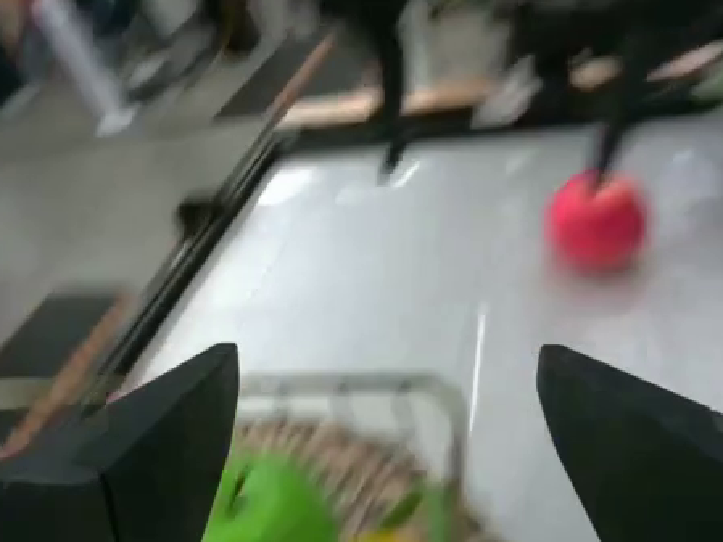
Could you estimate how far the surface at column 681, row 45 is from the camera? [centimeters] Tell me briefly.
That's 19.4 cm.

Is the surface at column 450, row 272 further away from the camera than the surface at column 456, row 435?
yes

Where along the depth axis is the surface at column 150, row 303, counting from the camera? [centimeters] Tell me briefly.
About 51.2 cm.

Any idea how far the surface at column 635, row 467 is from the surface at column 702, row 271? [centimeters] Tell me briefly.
About 38.7 cm, straight-line.

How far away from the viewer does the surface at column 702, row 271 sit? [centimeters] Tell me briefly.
It's about 39.7 cm away.

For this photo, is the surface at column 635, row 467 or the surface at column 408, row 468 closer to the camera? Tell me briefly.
That would be the surface at column 635, row 467.

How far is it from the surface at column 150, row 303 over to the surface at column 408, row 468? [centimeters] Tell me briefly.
I'd say 31.4 cm.

